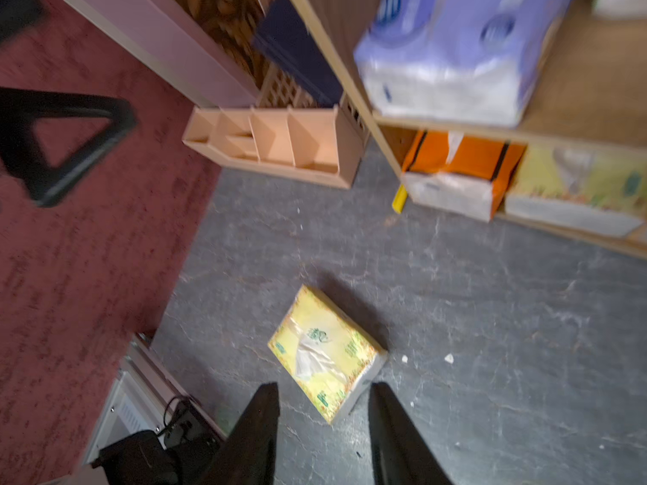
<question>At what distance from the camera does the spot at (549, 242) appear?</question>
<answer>~298 millimeters</answer>
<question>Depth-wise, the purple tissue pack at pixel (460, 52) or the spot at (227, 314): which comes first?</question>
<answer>The purple tissue pack at pixel (460, 52)</answer>
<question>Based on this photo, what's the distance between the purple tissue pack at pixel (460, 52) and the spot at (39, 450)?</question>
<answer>~834 millimeters</answer>
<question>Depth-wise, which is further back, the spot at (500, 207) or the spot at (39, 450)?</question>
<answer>The spot at (39, 450)</answer>
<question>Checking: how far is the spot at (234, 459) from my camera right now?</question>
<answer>~64 millimeters</answer>
